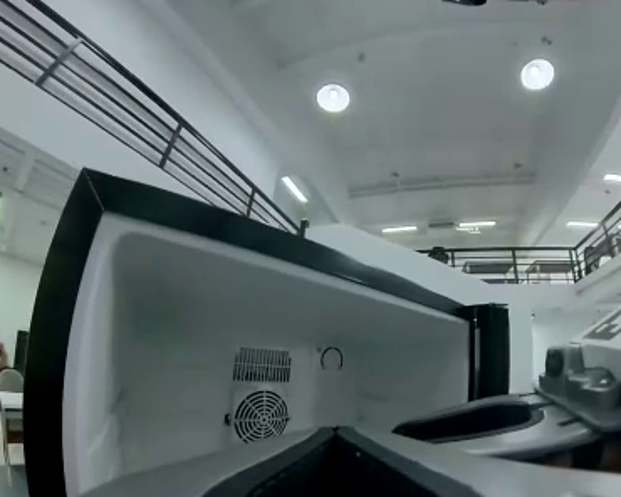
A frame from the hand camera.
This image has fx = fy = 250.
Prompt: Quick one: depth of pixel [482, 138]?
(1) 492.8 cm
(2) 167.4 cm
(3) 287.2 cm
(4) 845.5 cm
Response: (1) 492.8 cm

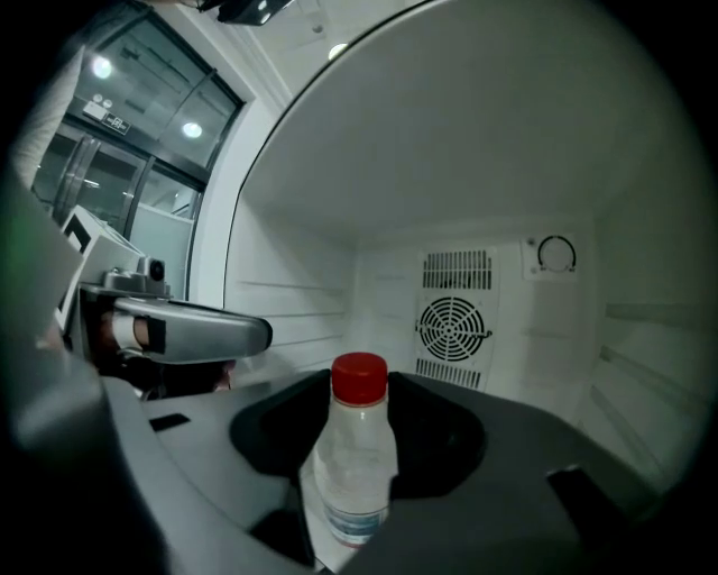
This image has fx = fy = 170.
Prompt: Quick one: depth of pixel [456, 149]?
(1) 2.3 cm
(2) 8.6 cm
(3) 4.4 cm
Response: (2) 8.6 cm

